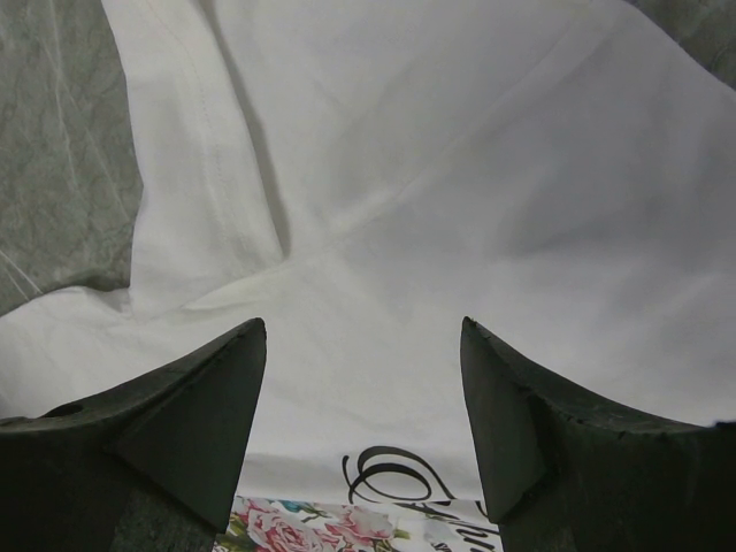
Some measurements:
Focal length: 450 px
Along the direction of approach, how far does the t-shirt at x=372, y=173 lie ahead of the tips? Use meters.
about 0.055 m
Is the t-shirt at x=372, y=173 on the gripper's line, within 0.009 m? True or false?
false
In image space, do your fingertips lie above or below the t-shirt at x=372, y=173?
below
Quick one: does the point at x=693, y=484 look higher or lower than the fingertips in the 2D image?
lower
